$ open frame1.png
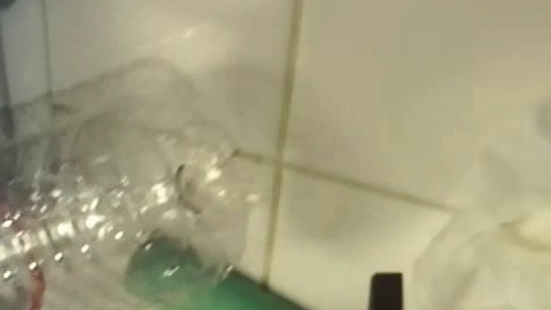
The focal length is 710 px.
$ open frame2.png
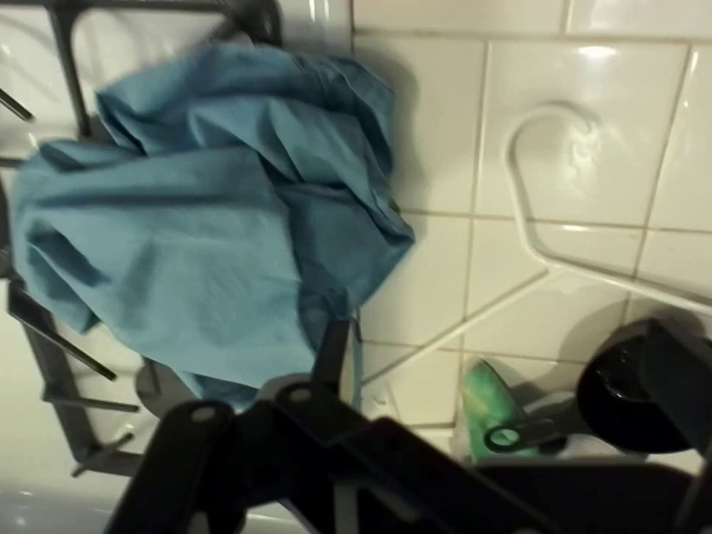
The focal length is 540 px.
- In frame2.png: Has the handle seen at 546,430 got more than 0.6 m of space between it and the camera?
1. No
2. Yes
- 1
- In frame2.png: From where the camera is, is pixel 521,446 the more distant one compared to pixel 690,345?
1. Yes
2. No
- 1
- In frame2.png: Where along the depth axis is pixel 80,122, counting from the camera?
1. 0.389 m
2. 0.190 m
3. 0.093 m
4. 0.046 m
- 1
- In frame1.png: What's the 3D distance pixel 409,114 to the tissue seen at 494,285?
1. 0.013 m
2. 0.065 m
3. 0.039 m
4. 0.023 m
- 2
